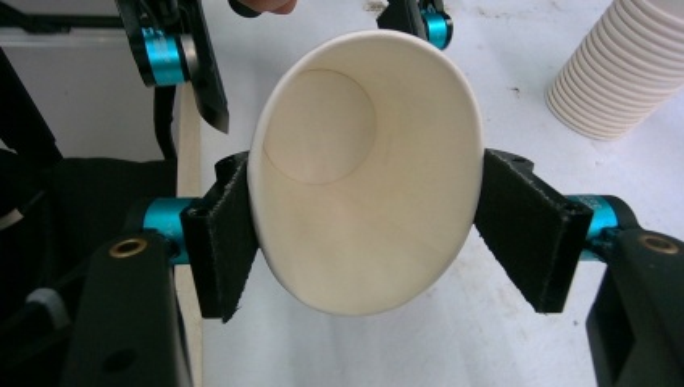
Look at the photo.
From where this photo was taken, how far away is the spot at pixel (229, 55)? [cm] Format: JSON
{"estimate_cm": 29.0}
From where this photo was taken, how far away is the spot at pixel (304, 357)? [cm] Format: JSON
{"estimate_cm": 17.2}
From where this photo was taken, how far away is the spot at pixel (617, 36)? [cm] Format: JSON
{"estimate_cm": 23.0}
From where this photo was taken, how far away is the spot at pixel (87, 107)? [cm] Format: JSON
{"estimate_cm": 105.2}
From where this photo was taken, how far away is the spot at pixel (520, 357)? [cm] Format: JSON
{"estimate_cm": 18.1}
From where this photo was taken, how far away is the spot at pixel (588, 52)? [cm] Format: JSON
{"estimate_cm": 25.5}
